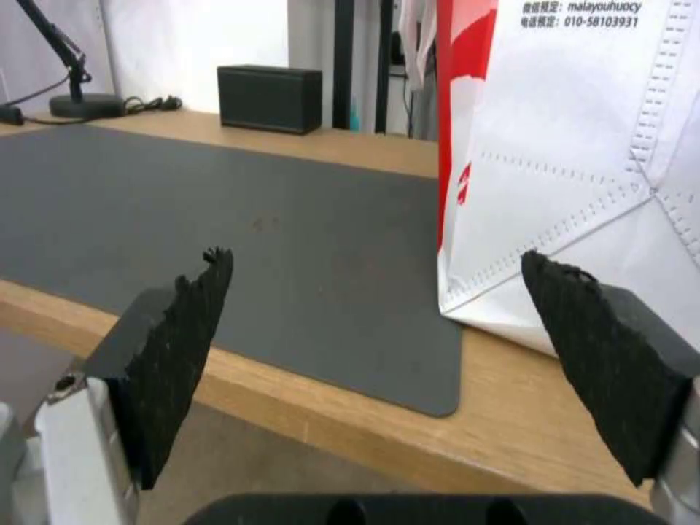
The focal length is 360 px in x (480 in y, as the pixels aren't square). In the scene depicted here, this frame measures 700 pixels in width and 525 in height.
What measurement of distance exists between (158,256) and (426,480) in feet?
0.915

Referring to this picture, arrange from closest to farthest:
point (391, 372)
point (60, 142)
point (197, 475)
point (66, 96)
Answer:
point (391, 372)
point (60, 142)
point (66, 96)
point (197, 475)

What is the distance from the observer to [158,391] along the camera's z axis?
8.0 centimetres

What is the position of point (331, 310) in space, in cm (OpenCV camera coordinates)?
(-1.5, 2.5, 26.8)

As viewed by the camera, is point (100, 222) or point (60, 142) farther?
point (60, 142)

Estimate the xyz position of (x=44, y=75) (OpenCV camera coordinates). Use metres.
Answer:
(-0.895, -0.421, 1.019)

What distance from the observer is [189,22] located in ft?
2.865

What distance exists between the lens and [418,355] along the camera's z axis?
0.230 metres

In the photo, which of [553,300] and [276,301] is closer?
[553,300]

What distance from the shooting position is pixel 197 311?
3.99 inches

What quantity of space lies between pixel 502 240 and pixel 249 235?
244 mm

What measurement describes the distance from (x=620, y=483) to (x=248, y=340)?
0.696ft

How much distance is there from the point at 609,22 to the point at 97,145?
729mm

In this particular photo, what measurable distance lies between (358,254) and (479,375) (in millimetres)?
152

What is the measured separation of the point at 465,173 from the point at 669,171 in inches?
4.01

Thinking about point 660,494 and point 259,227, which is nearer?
point 660,494

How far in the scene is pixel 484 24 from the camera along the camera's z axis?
21.1 centimetres

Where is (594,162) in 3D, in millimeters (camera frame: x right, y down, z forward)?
(129, -42, 186)

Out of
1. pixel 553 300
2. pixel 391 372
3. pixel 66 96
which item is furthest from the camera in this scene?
pixel 66 96

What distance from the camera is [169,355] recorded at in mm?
85

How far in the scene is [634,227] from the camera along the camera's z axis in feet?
0.597

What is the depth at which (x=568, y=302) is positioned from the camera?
0.104 metres

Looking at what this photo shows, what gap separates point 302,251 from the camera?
34.1 cm
